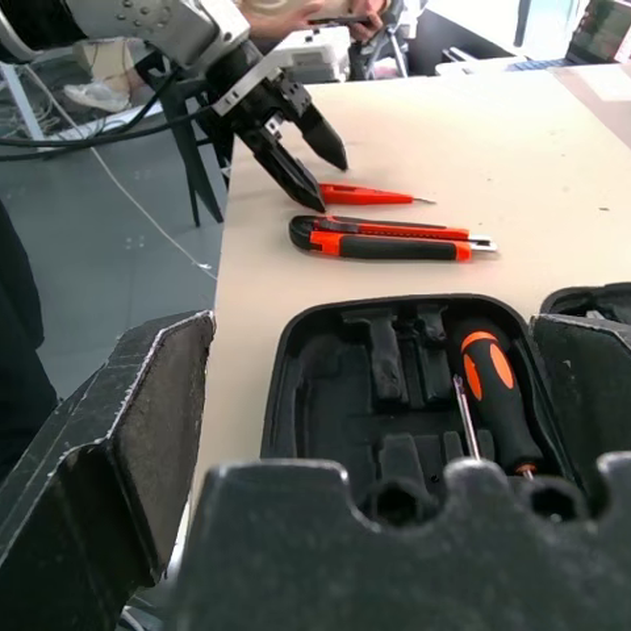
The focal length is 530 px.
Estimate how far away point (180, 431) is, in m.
0.08
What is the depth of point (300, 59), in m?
0.40
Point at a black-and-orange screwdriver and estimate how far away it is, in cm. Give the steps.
Position in the image: (493, 391)
Opposite edges: (472, 409), (519, 393)
Span in pixels = √((519 - 472)² + (409 - 393)²) = 50 px
Real span ≈ 2.5 cm
Depth = focal length · real span / span in pixels = 530 · 2.5 / 50 = 26.5 cm
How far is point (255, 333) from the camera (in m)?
0.34
